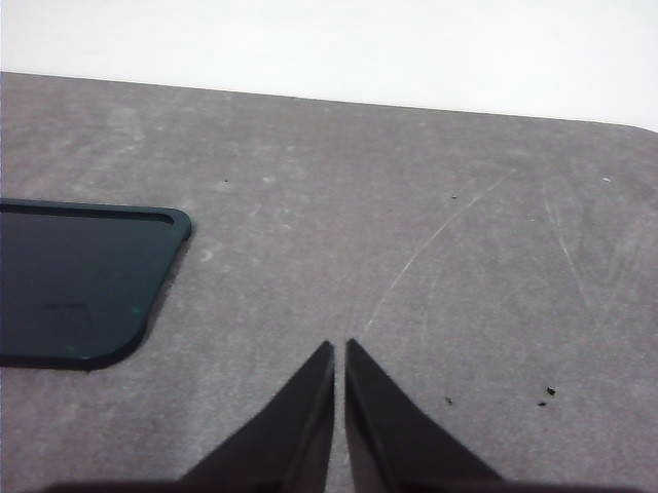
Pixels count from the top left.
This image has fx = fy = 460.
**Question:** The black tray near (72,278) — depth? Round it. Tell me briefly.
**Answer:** Its depth is about 12in.

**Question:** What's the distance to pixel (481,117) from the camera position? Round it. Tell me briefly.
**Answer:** It's 27in away.

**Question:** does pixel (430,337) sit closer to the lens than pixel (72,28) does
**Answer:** yes

